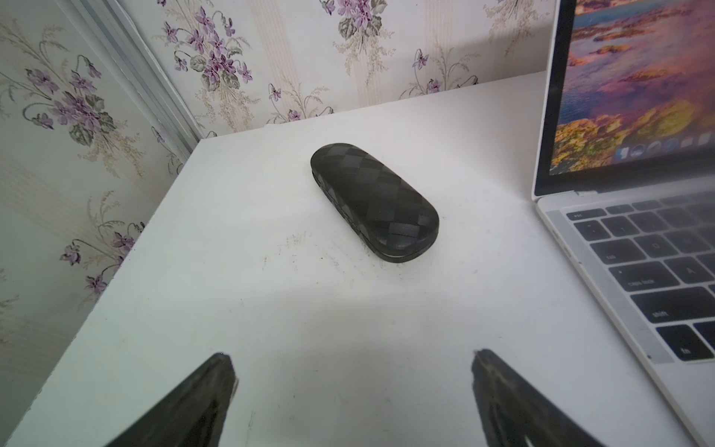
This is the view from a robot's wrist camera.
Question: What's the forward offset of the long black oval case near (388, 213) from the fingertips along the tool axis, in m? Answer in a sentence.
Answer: Only counting the approach direction, the long black oval case near (388, 213) is forward of the fingertip plane by 0.119 m.

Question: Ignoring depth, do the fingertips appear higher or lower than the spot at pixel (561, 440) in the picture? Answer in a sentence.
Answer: In the picture, the fingertips appear higher than the spot at pixel (561, 440).

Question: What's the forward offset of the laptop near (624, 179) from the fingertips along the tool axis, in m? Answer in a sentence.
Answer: Only counting the approach direction, the laptop near (624, 179) is forward of the fingertip plane by 0.134 m.

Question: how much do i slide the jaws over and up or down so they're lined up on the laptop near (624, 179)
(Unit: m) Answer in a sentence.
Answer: To face the laptop near (624, 179) head-on, the hand should translate 0.221 m right and 0.024 m up.

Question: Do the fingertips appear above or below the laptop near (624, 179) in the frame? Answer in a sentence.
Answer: The fingertips appear below the laptop near (624, 179) in the frame.

